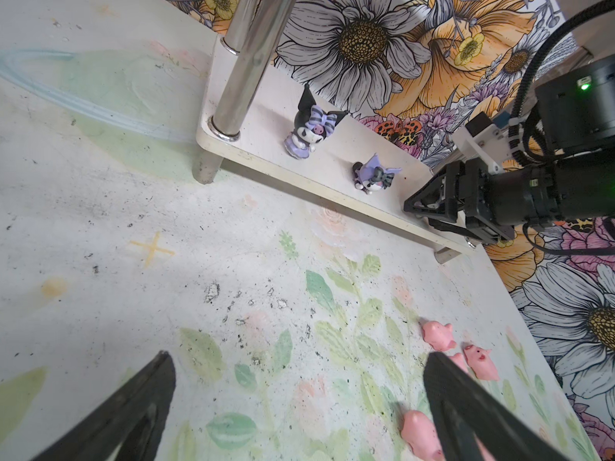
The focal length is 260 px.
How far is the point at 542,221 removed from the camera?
267mm

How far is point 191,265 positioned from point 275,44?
178 millimetres

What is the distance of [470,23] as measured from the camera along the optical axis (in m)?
0.542

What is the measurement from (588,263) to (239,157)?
833 mm

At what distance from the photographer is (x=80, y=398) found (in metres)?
0.150

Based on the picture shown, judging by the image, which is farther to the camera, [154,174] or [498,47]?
[498,47]

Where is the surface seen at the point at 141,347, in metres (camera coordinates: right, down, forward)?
(-0.114, 0.075, 0.178)

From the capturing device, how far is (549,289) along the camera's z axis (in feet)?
2.214

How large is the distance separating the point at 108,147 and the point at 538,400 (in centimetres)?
72.8

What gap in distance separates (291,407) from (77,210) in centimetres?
22.3

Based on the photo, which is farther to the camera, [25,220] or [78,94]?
[78,94]

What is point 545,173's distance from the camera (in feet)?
0.850

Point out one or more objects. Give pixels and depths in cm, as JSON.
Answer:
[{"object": "pink pig", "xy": [417, 433], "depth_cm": 25.7}]

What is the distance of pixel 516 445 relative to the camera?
0.061 m

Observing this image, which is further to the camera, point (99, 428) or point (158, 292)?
point (158, 292)

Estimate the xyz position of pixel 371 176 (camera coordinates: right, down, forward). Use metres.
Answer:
(0.075, -0.061, 0.305)

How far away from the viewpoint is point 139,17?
351mm

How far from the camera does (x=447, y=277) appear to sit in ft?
1.665
